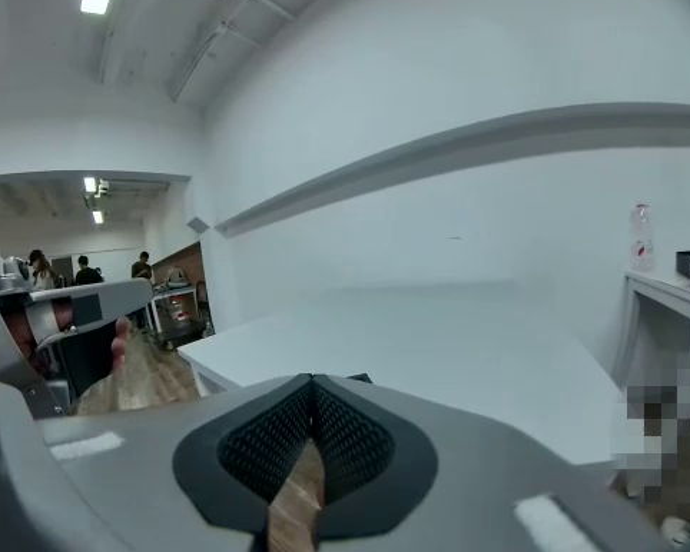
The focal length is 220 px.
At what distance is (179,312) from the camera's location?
253.4 cm

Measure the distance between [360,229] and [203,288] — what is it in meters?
2.633

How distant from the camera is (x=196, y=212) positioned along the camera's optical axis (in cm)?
189.0

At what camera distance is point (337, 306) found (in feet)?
2.826

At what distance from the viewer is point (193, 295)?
2.859 m

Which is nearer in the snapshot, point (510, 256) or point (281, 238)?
point (510, 256)

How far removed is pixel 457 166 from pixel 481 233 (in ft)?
1.079

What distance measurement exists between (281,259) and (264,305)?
0.533 metres

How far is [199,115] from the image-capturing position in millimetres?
1812

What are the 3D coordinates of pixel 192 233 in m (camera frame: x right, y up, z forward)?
(-2.082, 0.585, 2.500)

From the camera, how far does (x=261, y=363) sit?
438 millimetres

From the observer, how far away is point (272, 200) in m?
1.508

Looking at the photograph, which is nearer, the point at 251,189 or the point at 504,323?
the point at 504,323

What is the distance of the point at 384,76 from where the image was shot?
860 millimetres

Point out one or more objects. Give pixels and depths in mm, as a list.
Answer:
- table (434,342): 452 mm

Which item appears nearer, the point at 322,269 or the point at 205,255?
the point at 322,269

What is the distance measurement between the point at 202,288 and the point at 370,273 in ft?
8.831

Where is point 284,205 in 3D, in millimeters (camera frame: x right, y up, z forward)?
(-452, 538, 1535)
